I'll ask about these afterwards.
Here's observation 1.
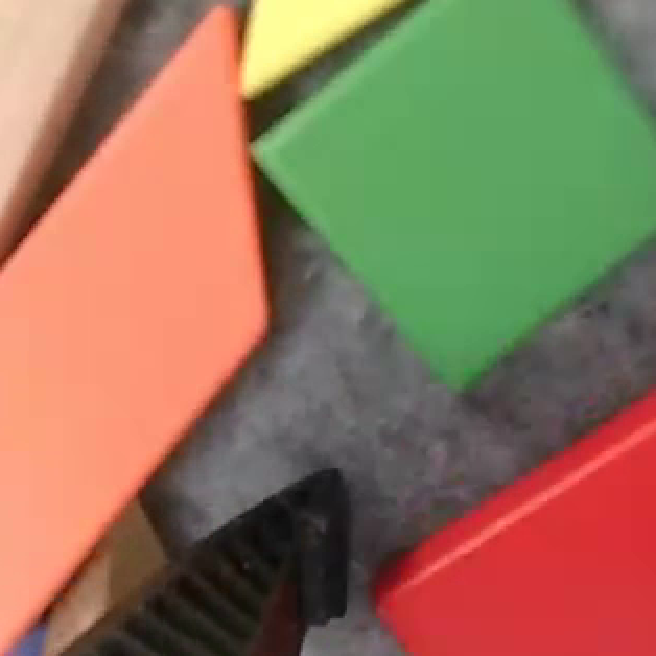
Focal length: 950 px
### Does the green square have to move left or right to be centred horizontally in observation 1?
left

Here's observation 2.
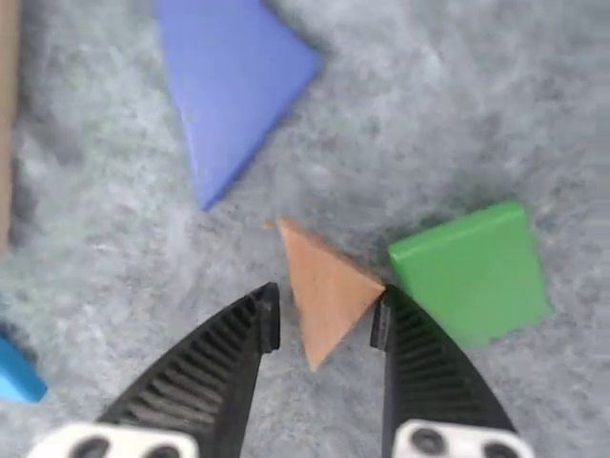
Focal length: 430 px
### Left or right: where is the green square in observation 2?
right

